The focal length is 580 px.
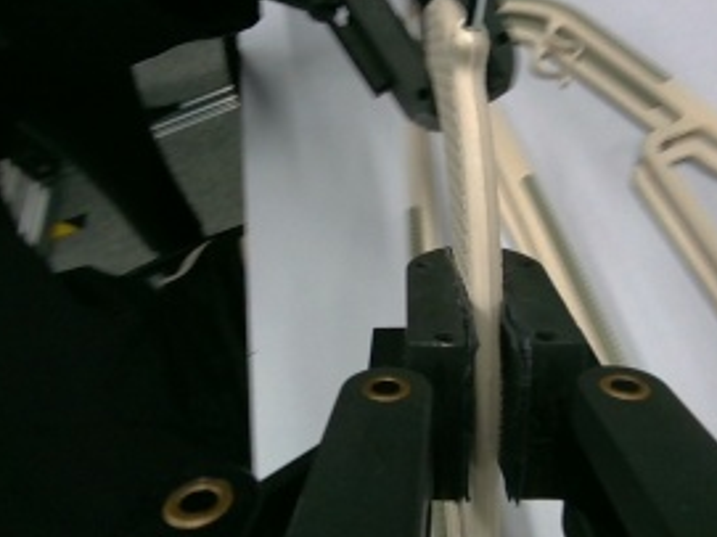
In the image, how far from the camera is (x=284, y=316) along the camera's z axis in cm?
25.4

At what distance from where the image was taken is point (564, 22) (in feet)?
0.933

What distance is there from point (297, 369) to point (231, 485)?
17.7cm

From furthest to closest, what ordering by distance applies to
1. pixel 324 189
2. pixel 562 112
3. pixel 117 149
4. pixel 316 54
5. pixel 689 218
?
pixel 117 149 → pixel 316 54 → pixel 324 189 → pixel 562 112 → pixel 689 218

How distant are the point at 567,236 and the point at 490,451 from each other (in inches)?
6.24

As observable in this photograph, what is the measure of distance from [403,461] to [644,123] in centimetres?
23.1

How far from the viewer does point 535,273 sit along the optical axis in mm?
99

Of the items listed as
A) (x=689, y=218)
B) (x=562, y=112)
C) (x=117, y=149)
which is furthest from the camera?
(x=117, y=149)

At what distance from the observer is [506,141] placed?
10.25 inches

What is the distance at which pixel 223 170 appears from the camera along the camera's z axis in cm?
143.1

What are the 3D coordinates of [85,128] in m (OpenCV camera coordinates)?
(-0.210, -0.109, 0.469)

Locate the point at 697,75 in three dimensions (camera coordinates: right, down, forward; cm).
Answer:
(15.2, -8.7, 24.2)

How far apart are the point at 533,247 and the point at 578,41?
122mm

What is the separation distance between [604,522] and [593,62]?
25.6 centimetres

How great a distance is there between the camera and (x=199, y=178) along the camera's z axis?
56.83 inches

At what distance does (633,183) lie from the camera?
226mm

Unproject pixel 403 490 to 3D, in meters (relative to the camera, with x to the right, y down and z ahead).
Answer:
(0.004, 0.022, 0.056)

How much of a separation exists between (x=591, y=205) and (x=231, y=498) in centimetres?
20.6

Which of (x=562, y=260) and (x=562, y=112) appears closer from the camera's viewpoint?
(x=562, y=260)

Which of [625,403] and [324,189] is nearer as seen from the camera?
[625,403]

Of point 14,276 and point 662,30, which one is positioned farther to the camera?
point 14,276

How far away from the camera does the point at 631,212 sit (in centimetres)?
22.0

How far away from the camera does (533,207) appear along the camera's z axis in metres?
0.237
